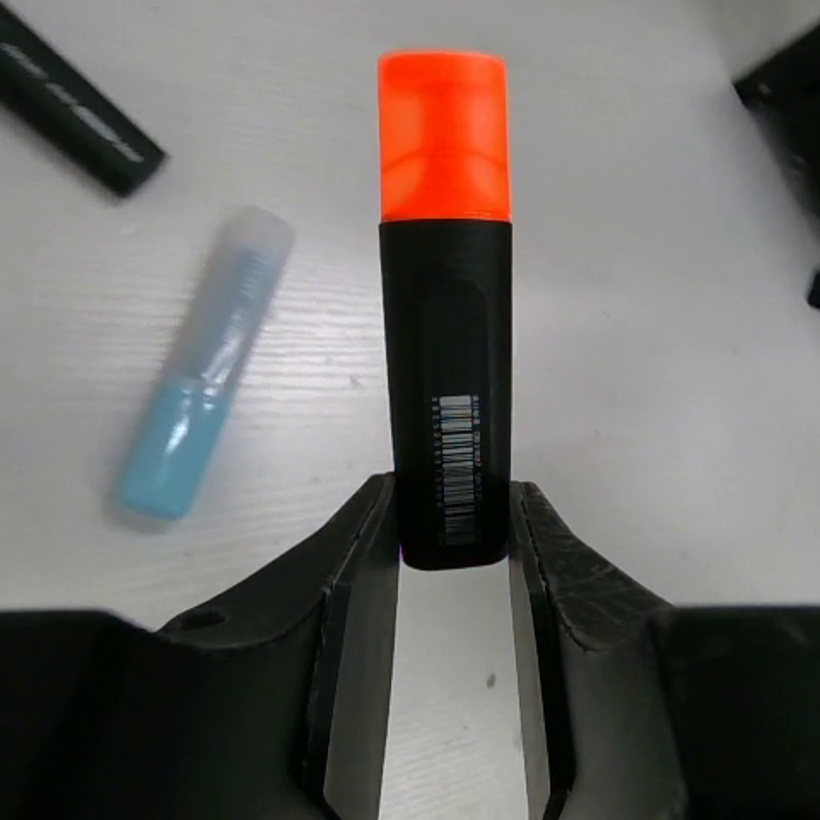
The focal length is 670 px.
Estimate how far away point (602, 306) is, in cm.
34.6
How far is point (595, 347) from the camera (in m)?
0.339
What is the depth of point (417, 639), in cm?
26.3
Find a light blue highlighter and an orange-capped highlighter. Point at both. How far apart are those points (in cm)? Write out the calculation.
Light blue highlighter: pixel (190, 409), depth ≈ 22.0 cm
Orange-capped highlighter: pixel (439, 98), depth ≈ 12.6 cm
Offset in the image plane ≈ 10.5 cm
Depth offset = 22.0 − 12.6 = 9.4 cm
Straight-line distance = √(offset in the image plane² + depth offset²) = √(10.5² + 9.4²) = 14.1 cm
